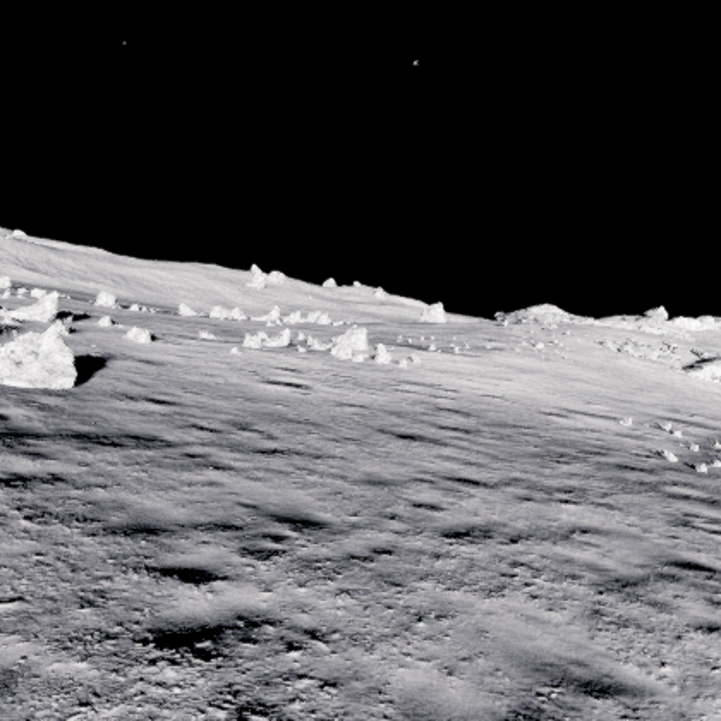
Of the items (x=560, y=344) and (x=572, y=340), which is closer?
(x=560, y=344)

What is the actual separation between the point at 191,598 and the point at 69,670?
1226 mm

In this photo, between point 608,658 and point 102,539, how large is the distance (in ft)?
17.2

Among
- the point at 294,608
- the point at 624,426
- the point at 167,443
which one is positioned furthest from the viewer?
the point at 624,426

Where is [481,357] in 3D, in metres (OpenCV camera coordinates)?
(7.52, -0.15, 32.98)

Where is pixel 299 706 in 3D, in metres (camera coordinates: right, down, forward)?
(-0.40, 2.43, 4.07)

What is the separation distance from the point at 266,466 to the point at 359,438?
335 cm

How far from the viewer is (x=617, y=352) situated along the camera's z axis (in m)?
43.7

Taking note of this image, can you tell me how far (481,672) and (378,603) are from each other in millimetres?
1255

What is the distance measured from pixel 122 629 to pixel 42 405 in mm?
7955

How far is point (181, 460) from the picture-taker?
30.3 ft

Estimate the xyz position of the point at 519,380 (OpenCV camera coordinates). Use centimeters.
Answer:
(812, 100, 2715)

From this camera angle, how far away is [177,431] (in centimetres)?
1096

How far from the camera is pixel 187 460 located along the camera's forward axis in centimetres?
930

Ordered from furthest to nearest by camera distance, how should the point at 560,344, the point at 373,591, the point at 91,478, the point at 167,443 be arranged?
the point at 560,344 → the point at 167,443 → the point at 91,478 → the point at 373,591

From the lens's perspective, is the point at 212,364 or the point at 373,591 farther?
the point at 212,364

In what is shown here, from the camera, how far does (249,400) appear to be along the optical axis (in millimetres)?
14914

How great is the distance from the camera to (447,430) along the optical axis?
15.0 metres

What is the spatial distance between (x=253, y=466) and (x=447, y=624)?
494 centimetres

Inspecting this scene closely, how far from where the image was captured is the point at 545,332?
47465 mm

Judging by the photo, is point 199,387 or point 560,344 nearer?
point 199,387

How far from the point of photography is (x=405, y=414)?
16.3 meters

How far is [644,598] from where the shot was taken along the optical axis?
6.60m
